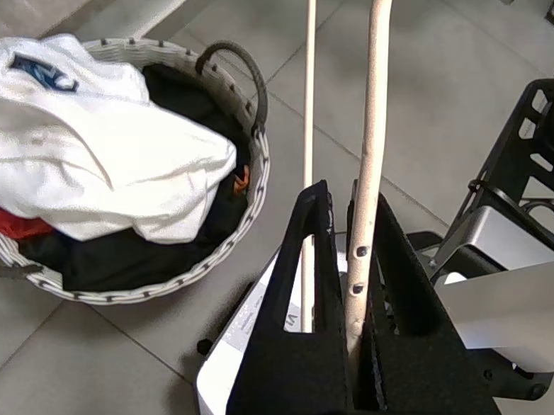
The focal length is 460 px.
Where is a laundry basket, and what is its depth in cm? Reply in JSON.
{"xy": [142, 52], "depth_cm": 64.2}
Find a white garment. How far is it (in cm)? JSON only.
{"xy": [94, 162], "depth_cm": 49.3}
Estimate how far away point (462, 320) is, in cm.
38.7
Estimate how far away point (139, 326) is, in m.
0.83
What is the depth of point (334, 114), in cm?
107.6
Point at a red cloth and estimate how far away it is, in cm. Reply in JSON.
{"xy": [18, 228], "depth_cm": 54.1}
